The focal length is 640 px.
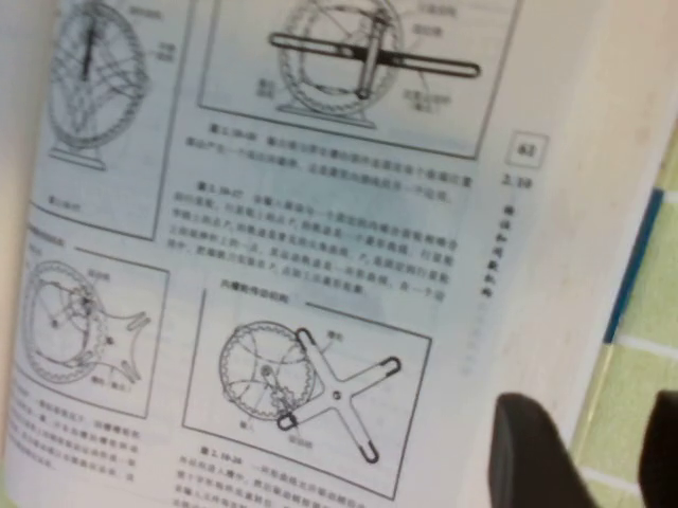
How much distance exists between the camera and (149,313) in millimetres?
204

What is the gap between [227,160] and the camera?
0.190 metres

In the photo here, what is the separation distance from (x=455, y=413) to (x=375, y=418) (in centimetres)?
2.3

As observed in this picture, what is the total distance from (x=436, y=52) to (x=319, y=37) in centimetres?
3.3

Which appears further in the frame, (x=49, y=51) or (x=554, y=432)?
(x=49, y=51)

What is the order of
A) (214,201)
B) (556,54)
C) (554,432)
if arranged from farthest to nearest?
1. (214,201)
2. (556,54)
3. (554,432)

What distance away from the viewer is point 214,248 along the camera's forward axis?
0.195m

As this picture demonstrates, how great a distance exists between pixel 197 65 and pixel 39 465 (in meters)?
0.150

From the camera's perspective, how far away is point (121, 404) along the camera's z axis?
0.211 m

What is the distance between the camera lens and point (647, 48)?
151 mm

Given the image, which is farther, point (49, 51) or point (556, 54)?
point (49, 51)

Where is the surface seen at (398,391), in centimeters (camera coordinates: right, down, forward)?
(1.8, 3.5, 18.3)

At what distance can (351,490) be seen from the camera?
19.2 cm

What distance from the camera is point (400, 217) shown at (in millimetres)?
178

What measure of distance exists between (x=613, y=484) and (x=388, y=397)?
0.062 meters

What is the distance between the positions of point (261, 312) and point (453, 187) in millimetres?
69

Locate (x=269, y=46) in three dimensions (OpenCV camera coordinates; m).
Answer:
(-0.019, -0.063, 0.182)

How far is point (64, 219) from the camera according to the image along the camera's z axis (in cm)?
20.9

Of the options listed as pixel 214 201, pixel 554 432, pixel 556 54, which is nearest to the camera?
pixel 554 432

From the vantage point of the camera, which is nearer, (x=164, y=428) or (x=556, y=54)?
(x=556, y=54)

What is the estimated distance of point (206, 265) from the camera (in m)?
0.196

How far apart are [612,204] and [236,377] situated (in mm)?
118

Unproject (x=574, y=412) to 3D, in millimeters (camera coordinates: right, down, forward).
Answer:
(61, 37, 167)
